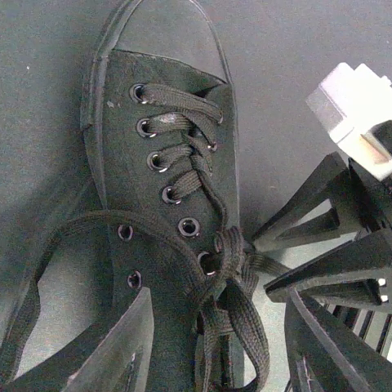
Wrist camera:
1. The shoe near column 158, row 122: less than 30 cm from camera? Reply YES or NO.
YES
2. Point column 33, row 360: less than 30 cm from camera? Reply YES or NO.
YES
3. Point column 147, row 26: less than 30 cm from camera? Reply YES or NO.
YES
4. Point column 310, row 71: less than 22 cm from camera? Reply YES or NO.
NO
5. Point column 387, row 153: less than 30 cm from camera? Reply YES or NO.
YES
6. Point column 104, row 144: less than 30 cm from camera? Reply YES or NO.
YES
